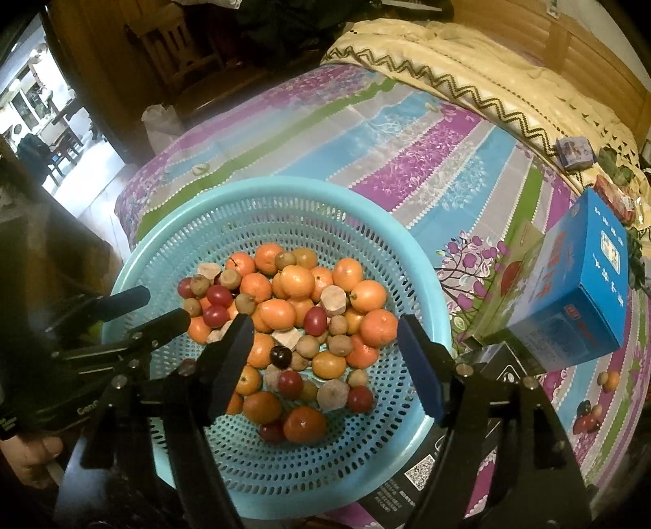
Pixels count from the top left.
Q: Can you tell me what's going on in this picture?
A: Black gripper jaws reach over a light-blue perforated basket of small orange, red and brown fruits and nuts, set on a colorful striped cloth next to a blue box.
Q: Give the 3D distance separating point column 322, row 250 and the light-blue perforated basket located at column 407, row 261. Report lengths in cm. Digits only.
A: 12.3
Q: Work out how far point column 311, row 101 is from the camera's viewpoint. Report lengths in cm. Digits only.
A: 53.8
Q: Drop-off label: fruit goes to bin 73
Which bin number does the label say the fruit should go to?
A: Bin 73
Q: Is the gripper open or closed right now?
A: Open
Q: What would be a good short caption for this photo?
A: Gripper over a basket of colorful fruit
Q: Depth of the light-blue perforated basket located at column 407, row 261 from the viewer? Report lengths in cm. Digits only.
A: 22.8
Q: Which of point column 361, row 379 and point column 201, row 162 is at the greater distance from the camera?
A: point column 201, row 162
